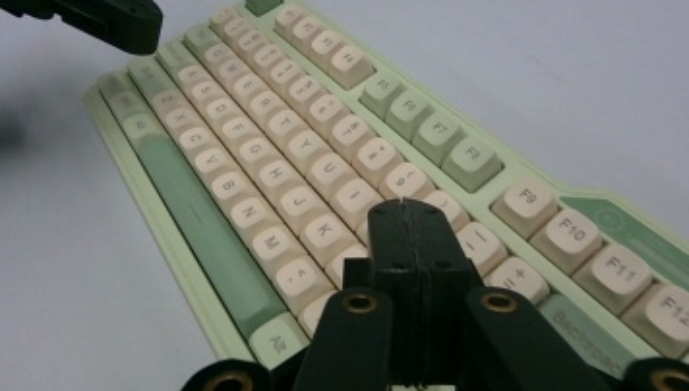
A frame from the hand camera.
- true distance the spot at (511, 93) to the keyboard at (275, 169): 142 mm
- less depth (the spot at (479, 295) vs the keyboard at (275, 169)): the spot at (479, 295)
- distance from the spot at (78, 252) to the spot at (475, 134): 199 mm
- the spot at (475, 134) depth estimate: 178 mm
- camera range to the spot at (78, 252): 214 mm
- range to the spot at (31, 0): 188 mm
- straight-line distance the spot at (473, 0) to the spot at (31, 0): 255 mm
